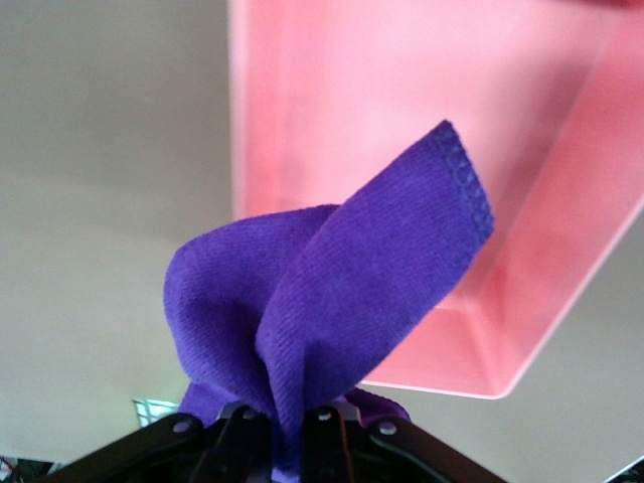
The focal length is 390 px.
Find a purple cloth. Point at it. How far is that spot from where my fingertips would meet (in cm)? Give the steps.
Where the fingertips would meet: at (298, 384), depth ≈ 16.4 cm
Purple cloth: at (332, 292), depth ≈ 12.2 cm
Forward = object depth - fingertip depth = 12.2 - 16.4 = -4.2 cm
Right of the fingertips ≈ 1.3 cm
Down from the fingertips ≈ -4.4 cm
Distance = √(forward² + right² + down²) = √((-4.2)² + 1.3² + (-4.4)²) = 6.2 cm
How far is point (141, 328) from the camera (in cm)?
47.5
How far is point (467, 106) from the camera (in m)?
0.294
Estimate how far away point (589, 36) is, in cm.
26.4
